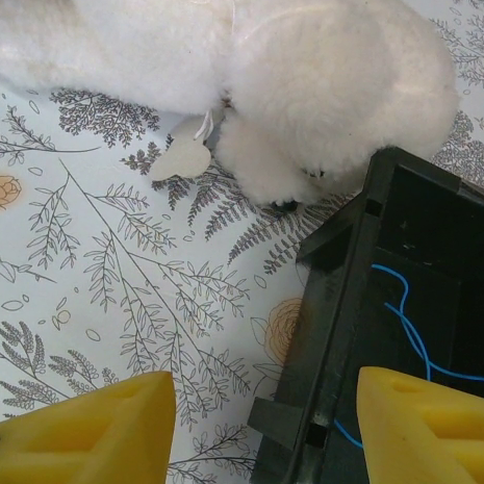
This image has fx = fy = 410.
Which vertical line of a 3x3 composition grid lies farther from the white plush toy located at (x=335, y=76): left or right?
Left.
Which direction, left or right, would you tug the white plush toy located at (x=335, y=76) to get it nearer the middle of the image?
Left.
